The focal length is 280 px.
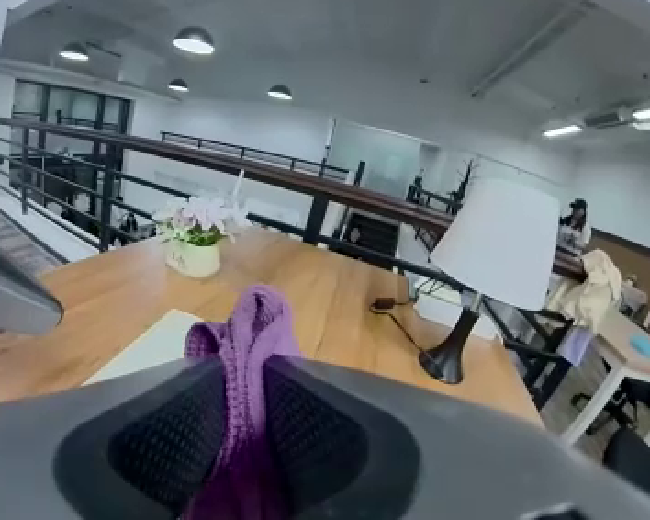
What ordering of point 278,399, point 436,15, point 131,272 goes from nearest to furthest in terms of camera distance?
point 278,399, point 131,272, point 436,15

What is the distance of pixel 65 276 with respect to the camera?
40.3 cm

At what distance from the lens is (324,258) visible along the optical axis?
0.979 metres

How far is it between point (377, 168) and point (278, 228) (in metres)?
5.262

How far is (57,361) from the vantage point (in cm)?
26.2

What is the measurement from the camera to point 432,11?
272.6 centimetres

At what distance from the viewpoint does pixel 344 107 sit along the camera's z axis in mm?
5225

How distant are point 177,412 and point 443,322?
2.637 feet

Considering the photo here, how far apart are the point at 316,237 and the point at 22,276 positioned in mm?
1055

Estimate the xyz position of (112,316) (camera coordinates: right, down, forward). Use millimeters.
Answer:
(-352, 110, 382)

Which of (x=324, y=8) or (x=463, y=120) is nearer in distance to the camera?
(x=324, y=8)

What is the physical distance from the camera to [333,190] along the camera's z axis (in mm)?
1083

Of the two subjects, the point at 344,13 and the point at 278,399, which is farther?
the point at 344,13

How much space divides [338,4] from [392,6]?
688mm

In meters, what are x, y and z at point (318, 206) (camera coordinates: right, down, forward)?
(-0.022, -0.217, 1.136)

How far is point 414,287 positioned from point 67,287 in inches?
37.08

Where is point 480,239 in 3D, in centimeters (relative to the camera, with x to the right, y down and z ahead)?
(25.1, -2.7, 44.6)

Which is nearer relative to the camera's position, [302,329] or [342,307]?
[302,329]

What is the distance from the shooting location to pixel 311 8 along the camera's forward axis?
294.3cm

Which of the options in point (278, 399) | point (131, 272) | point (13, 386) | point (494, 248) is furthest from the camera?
point (131, 272)

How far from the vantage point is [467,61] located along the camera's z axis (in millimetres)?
3715

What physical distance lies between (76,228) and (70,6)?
4184 mm

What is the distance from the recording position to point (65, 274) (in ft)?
1.339
